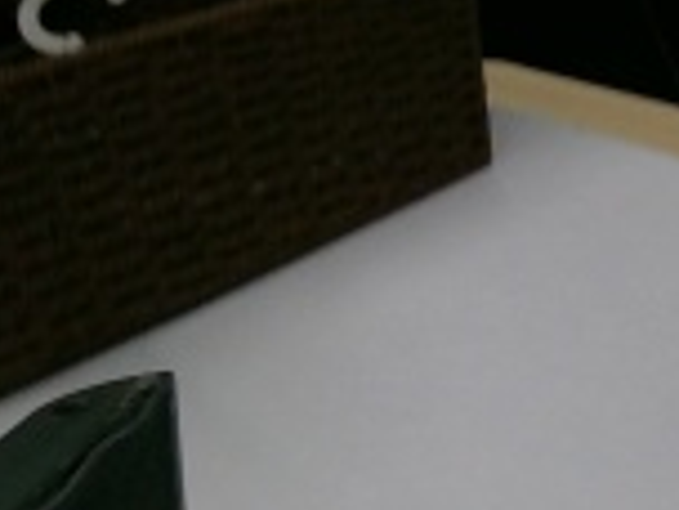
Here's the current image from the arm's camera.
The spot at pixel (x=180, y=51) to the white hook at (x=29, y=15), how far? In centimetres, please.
24.0cm
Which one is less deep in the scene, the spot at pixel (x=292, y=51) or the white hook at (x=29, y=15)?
the spot at pixel (x=292, y=51)
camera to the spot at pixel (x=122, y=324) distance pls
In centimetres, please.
44.8cm
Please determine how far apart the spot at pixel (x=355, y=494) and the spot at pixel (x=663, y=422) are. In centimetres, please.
11.2cm
